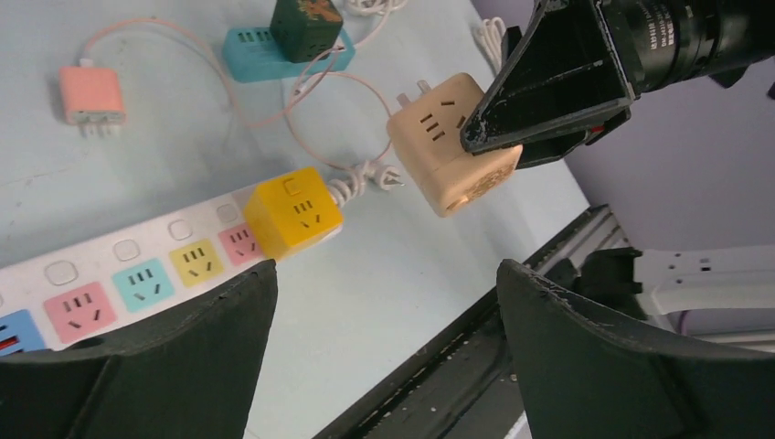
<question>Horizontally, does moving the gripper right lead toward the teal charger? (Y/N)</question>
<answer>N</answer>
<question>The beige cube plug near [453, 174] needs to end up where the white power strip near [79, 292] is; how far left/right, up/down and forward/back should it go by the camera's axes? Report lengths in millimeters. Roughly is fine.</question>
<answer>left 260; down 76; forward 80</answer>
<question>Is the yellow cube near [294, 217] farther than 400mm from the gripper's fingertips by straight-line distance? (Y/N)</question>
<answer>N</answer>
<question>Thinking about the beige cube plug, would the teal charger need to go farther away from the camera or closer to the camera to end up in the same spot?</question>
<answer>closer</answer>
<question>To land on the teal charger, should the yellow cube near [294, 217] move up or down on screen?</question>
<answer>up</answer>
